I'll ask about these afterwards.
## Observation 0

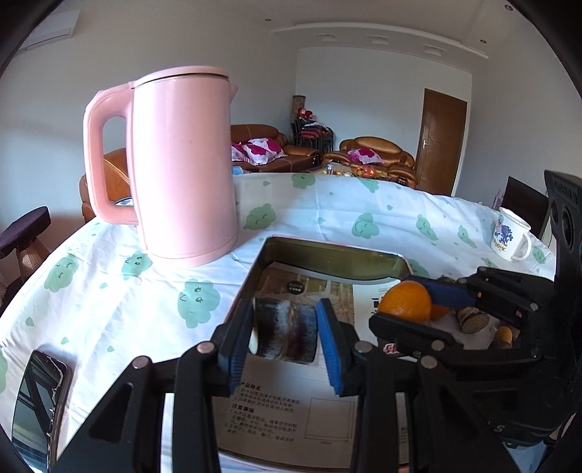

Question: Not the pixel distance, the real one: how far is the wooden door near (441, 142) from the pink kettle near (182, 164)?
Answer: approx 4542 mm

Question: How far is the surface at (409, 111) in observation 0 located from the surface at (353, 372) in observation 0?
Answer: Estimated: 4532 mm.

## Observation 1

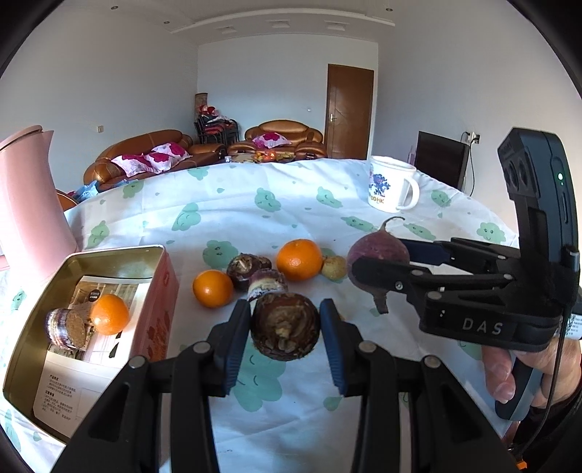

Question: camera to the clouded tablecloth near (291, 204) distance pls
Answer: The camera is 401 mm from the clouded tablecloth near (291, 204).

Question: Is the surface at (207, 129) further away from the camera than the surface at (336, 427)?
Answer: Yes.

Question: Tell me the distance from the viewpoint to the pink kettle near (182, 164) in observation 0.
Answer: 199 mm, roughly.

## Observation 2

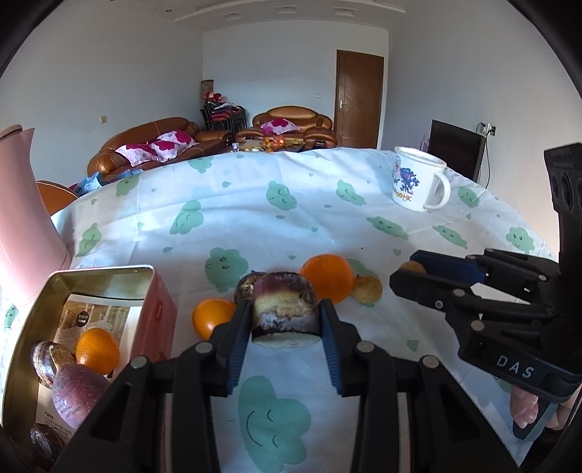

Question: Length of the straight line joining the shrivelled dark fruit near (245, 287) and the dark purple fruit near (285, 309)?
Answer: 70 mm

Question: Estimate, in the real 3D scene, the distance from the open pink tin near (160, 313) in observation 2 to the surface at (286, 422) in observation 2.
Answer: It comes to 115 mm.

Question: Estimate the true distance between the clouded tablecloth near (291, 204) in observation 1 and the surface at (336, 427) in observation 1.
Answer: I'd say 354 mm.

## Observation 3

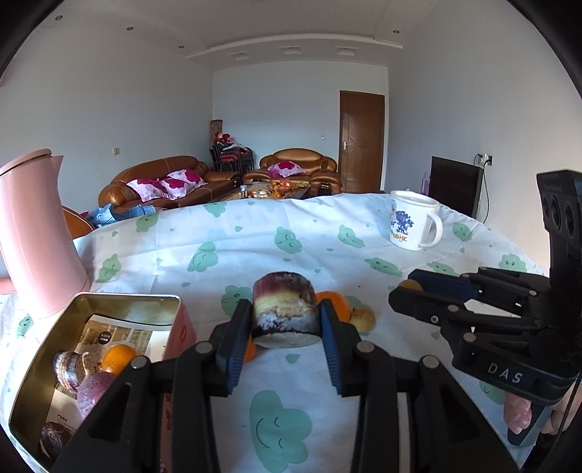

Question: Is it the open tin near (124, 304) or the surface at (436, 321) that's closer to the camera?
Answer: The surface at (436, 321), it seems.

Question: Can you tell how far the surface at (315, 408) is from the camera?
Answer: 137 mm, roughly.

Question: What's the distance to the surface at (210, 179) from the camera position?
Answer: The surface at (210, 179) sits about 3223 mm away.

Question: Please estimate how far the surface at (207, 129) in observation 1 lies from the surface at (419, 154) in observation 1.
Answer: Close to 3434 mm.

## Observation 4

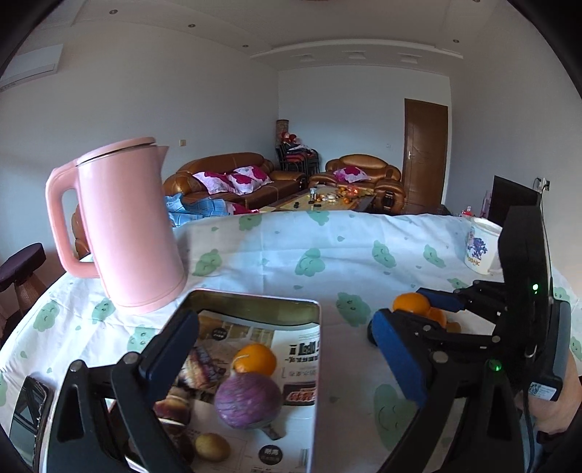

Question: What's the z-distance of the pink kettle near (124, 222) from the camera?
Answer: Somewhere near 217 mm.

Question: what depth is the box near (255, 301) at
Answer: Somewhere near 234 mm.

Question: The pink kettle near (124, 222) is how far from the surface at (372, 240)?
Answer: approx 415 mm

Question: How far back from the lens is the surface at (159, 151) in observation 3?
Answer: Roughly 2732 mm.

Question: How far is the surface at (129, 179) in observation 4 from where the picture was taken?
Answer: 206 mm or so.

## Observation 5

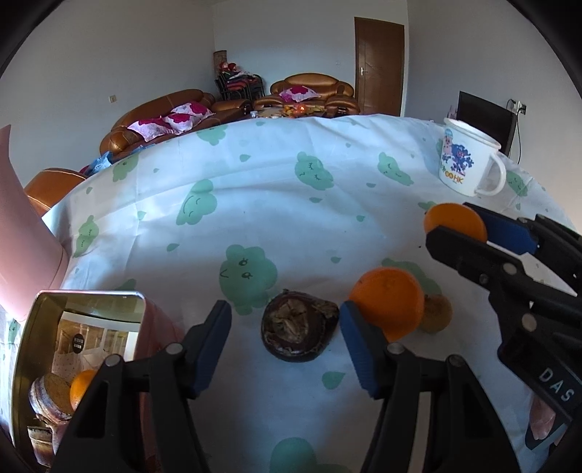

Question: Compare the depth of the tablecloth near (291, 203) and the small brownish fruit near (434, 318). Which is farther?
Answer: The tablecloth is more distant.

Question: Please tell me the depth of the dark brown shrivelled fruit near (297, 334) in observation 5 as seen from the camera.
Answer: Close to 108 mm.

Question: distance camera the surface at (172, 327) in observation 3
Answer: Depth: 149 mm.

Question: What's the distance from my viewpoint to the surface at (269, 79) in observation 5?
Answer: Around 3191 mm.

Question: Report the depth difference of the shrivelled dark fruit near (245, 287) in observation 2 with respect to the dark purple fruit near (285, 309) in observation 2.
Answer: The gap is 64 mm.

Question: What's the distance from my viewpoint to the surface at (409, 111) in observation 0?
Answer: Around 3045 mm.

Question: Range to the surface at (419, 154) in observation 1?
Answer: The depth is 1634 mm.

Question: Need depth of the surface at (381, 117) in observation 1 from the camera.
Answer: About 3211 mm.

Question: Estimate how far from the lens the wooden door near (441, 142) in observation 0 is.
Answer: 3016 mm from the camera.

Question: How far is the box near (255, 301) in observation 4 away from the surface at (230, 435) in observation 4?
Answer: ~143 mm

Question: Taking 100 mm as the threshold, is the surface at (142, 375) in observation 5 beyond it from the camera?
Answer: No.

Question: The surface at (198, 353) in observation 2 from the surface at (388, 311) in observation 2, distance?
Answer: Roughly 162 mm in a straight line.

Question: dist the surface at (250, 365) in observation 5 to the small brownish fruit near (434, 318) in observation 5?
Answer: Approximately 118 mm.

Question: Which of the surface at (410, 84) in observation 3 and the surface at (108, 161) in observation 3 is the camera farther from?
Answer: The surface at (410, 84) in observation 3, I'd say.

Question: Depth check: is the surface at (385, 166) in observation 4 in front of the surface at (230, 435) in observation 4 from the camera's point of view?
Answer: No.

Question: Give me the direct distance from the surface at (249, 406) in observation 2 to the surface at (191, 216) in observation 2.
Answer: About 254 mm apart.

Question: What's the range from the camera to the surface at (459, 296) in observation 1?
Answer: 75 mm from the camera.

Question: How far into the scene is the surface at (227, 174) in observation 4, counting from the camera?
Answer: 2687 mm.

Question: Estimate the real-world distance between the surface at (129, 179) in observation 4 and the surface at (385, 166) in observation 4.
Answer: 3953 mm

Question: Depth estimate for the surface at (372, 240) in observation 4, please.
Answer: It's 411 mm away.

